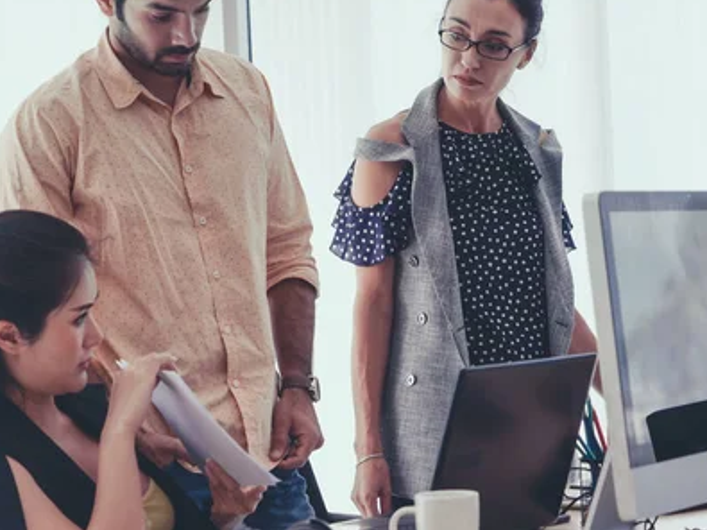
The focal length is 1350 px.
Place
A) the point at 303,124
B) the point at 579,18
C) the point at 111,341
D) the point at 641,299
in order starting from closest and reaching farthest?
the point at 641,299 < the point at 111,341 < the point at 579,18 < the point at 303,124

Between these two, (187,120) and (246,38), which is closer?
(187,120)

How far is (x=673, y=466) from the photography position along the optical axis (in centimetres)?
157

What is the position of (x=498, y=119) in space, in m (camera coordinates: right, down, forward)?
(0.27, -0.27, 2.54)

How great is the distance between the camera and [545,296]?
245 cm

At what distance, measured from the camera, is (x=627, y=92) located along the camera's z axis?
144 inches

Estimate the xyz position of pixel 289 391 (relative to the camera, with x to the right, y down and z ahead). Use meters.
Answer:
(-0.12, 0.23, 2.41)

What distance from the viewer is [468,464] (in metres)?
1.74

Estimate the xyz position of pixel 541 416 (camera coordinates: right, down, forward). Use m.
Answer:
(0.25, 0.20, 1.80)

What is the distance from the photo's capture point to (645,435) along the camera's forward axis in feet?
5.04

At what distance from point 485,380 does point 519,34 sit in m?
0.95

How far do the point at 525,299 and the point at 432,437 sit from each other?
301mm

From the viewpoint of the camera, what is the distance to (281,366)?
248 centimetres

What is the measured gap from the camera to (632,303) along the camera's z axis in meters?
1.56

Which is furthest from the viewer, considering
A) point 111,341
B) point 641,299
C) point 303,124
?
point 303,124

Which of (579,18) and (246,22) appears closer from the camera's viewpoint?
(579,18)

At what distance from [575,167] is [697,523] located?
77.7 inches

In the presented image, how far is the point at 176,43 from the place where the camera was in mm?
2231

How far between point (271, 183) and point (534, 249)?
0.50 m

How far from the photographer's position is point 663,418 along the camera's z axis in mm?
1571

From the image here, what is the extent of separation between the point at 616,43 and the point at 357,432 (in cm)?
170

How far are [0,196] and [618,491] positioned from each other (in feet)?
3.82

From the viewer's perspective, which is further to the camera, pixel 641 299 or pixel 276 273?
pixel 276 273
